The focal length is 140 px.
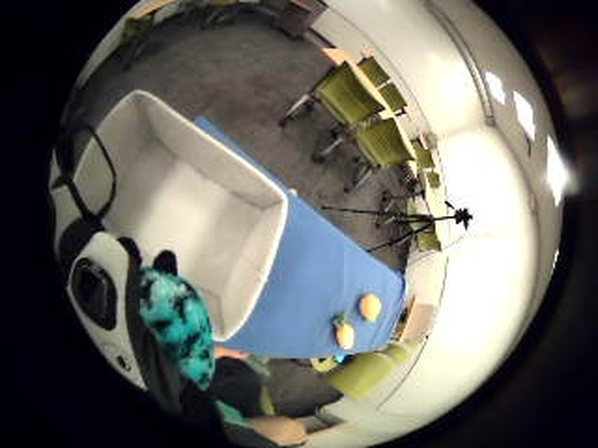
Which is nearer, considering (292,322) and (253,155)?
(292,322)

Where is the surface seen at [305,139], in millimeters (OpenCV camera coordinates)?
(22, -888, 1508)

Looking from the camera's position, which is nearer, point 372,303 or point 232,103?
point 372,303

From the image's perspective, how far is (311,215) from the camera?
413 millimetres

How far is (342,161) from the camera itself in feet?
5.725

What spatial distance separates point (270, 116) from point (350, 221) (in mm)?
1527

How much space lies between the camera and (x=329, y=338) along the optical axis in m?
0.369

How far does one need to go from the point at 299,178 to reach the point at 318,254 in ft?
3.608

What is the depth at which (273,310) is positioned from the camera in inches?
12.24

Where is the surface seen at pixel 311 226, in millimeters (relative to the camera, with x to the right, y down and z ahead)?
(22, 33, 408)

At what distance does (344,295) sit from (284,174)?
1151 mm

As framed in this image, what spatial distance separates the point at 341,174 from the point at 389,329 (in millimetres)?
1606

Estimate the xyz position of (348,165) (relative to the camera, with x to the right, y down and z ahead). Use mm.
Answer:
(604, -680, 1788)

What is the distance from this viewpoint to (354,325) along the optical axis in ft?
1.447

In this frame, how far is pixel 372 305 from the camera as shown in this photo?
429 millimetres

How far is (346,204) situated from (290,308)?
1.474 meters

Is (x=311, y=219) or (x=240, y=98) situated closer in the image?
(x=311, y=219)

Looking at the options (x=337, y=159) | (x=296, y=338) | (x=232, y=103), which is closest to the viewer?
(x=296, y=338)

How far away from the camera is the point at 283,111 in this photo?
1419 mm

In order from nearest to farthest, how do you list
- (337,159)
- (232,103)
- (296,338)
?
(296,338), (232,103), (337,159)

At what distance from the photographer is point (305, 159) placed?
145.8 centimetres

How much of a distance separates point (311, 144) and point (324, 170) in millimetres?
348

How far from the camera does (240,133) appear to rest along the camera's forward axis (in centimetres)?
114.0
